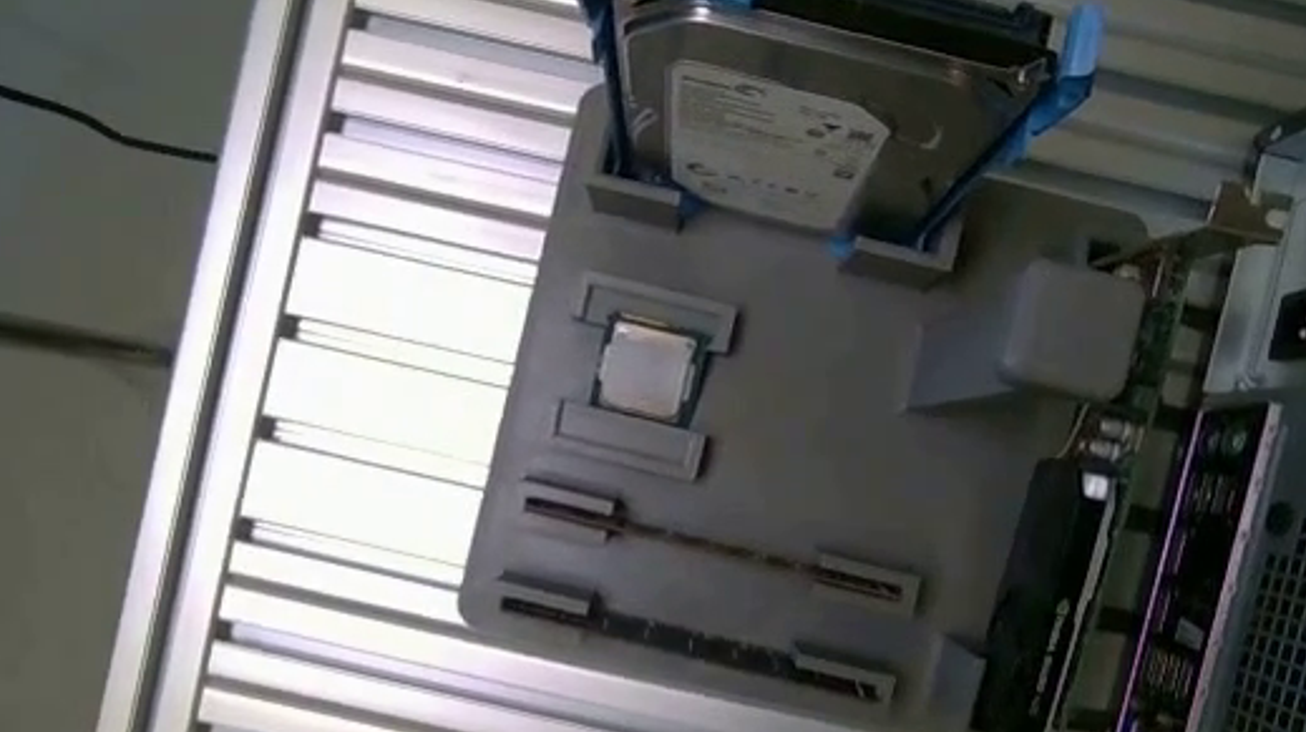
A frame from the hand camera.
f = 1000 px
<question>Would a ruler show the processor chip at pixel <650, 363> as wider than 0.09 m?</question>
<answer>No</answer>
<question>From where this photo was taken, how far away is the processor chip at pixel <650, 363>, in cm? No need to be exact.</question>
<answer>Approximately 36 cm</answer>
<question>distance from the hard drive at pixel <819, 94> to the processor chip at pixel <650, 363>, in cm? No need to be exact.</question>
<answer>Approximately 13 cm</answer>
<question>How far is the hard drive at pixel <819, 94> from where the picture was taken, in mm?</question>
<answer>Approximately 245 mm</answer>
